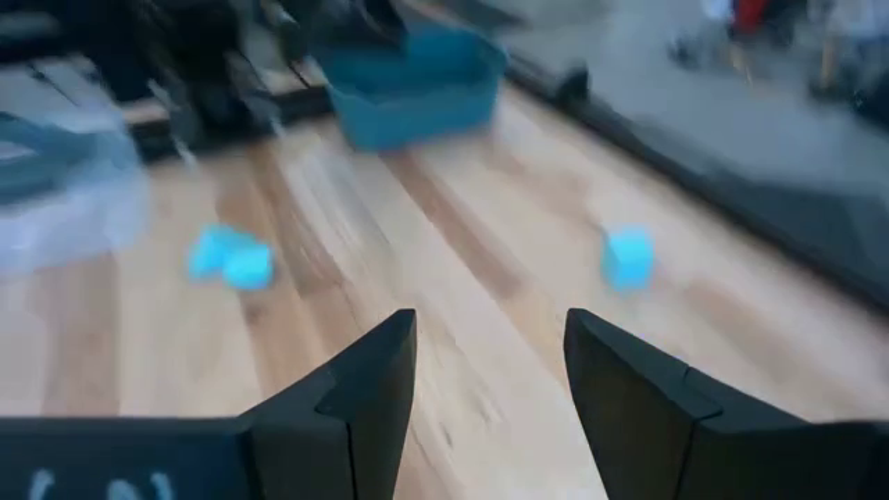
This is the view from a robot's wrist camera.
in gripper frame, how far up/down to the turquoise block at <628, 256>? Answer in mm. down 65 mm
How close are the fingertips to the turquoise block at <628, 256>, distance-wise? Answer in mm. 260 mm
